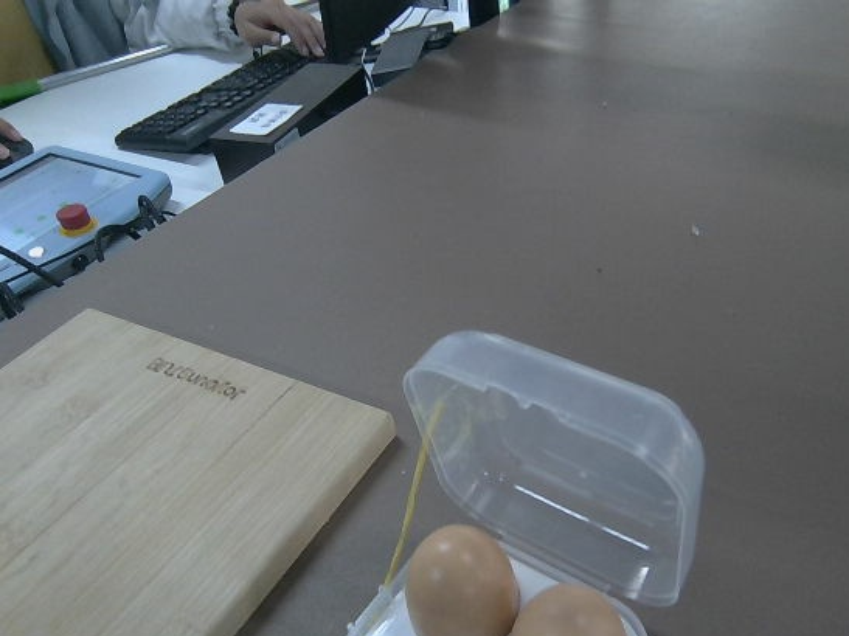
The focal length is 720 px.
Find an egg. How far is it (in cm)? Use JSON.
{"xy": [463, 596], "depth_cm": 25.6}
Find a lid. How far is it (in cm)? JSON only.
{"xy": [570, 458], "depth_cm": 27.2}
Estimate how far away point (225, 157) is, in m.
0.812
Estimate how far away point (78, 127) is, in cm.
101.6
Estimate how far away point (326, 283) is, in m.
0.506
